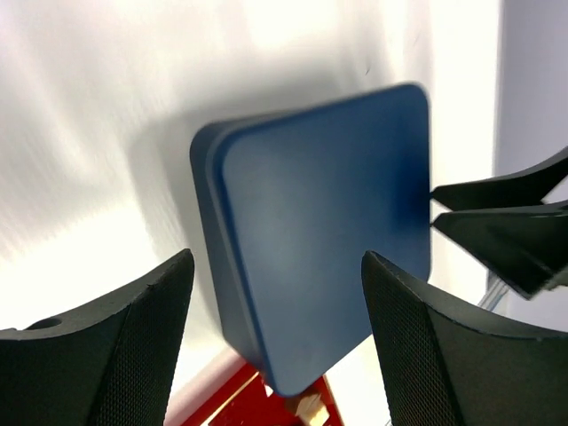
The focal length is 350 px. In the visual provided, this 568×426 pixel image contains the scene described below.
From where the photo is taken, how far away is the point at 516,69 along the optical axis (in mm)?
546

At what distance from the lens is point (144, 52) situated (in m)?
0.19

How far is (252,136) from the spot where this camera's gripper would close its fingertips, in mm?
68

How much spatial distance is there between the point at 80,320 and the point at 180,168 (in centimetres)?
15.8

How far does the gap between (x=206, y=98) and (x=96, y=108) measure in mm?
65

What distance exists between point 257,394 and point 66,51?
293 millimetres

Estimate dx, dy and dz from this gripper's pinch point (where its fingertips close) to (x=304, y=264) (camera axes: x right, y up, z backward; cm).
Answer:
(1.6, -1.3, -6.9)

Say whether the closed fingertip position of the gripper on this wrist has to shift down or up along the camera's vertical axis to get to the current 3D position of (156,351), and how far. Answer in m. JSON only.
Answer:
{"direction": "down", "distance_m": 0.023}

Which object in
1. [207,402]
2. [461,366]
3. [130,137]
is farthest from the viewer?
[207,402]

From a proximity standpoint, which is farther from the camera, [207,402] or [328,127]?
[207,402]

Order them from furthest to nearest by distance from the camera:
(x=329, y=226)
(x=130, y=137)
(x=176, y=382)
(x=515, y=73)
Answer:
1. (x=515, y=73)
2. (x=176, y=382)
3. (x=329, y=226)
4. (x=130, y=137)

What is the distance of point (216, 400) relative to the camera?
27.6 centimetres

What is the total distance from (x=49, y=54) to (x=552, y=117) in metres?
0.68

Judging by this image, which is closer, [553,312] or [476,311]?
[476,311]

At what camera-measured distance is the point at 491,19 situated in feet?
1.45

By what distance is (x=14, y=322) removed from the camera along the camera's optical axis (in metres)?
0.18

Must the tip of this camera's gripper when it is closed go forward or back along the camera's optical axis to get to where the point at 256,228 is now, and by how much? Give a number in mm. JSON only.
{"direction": "forward", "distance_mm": 44}

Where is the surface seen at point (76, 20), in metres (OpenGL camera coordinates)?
(-0.103, 0.096, -0.170)

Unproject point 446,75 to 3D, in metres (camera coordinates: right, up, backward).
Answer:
(0.188, 0.162, -0.402)

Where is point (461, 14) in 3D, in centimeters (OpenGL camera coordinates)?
(20.3, 23.0, -39.5)

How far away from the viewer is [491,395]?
0.06 meters

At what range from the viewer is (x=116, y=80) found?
0.19 metres

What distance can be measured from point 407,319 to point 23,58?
7.73 inches

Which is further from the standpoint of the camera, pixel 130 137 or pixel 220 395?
pixel 220 395

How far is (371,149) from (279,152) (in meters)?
0.07

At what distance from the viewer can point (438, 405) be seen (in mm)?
79

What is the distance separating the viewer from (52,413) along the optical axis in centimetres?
6.1
